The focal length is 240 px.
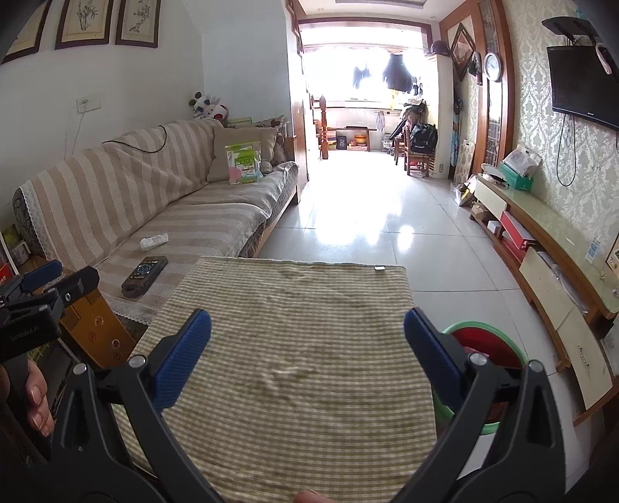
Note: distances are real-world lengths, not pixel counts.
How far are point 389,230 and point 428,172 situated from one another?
1.75 meters

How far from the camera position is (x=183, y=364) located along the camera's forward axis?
0.255ft

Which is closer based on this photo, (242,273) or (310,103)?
(242,273)

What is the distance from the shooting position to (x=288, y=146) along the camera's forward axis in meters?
1.82

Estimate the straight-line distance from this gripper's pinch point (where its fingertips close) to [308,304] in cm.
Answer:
35.3

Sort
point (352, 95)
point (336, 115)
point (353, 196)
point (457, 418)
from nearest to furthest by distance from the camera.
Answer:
point (457, 418)
point (353, 196)
point (352, 95)
point (336, 115)

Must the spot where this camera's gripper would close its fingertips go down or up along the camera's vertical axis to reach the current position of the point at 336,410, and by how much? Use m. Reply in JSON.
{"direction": "down", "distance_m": 0.203}

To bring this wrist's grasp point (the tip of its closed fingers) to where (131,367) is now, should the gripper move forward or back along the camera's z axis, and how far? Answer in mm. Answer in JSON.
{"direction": "back", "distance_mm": 72}

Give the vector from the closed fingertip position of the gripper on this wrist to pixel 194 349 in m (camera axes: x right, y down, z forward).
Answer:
(-0.052, 0.011, -0.039)

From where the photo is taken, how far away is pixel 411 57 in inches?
107.95

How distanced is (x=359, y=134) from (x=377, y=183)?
226.4 cm

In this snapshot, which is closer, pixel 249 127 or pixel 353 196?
pixel 249 127

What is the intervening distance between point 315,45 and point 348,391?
4652 millimetres

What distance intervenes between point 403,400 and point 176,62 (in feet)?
7.71

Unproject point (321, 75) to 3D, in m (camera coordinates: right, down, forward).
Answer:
(0.233, -2.960, 3.455)

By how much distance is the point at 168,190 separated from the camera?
1.16m

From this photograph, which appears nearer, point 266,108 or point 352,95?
point 266,108

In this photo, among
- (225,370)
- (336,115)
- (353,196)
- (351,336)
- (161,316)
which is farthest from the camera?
(336,115)

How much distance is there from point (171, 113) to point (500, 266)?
103.08 inches

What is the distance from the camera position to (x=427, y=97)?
98.83 inches

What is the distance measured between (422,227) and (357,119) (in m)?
3.35

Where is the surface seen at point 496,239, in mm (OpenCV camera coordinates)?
(1311, -24, 1272)

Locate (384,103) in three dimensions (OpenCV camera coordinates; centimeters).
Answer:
(141.2, -257.3, 371.7)

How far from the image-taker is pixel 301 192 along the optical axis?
7.562 feet

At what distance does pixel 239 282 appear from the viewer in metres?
0.54

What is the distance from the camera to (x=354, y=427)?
0.821 feet

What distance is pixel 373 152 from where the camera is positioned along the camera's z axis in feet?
13.50
